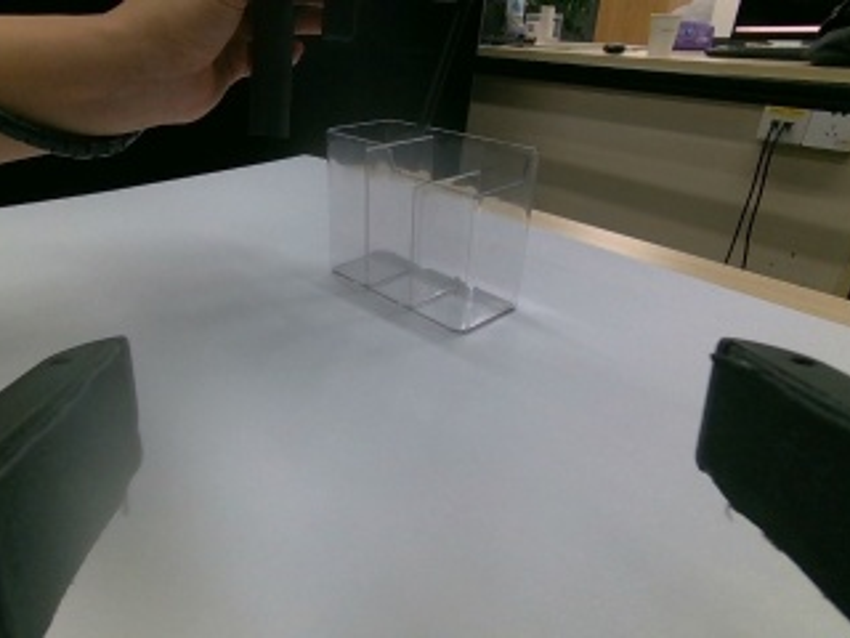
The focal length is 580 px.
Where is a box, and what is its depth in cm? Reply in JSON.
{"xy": [431, 221], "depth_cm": 32.6}
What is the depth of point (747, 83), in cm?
127.5
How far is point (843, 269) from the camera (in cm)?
126.2
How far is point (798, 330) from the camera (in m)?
0.34
